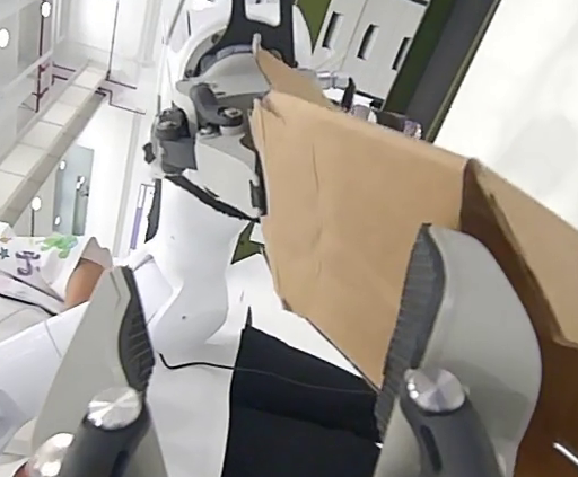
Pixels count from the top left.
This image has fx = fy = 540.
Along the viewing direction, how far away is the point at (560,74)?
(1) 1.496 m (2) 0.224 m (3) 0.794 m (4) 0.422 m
4
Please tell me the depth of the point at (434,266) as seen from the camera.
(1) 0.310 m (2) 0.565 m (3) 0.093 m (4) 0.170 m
3
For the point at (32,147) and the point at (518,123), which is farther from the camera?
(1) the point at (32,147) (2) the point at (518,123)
1
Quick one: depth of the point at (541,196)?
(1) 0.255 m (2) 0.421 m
2
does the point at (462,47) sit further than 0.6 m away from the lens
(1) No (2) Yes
2
